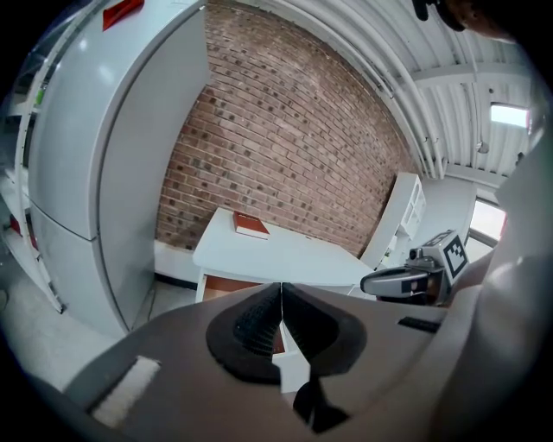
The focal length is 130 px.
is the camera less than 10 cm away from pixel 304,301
Yes

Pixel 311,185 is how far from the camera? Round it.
103 cm

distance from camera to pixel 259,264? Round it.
45 cm

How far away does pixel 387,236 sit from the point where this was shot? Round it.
131 cm

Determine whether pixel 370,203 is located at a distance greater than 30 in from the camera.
Yes

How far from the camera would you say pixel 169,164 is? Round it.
65 cm

